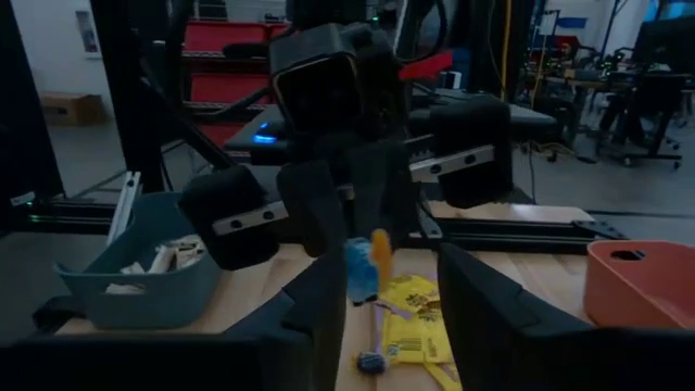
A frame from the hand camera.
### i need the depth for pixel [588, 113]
About 447.3 cm

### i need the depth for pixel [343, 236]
About 15.9 cm

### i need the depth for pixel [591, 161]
About 386.0 cm

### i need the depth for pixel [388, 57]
About 19.3 cm

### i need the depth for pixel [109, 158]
About 341.1 cm

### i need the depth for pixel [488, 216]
About 64.7 cm

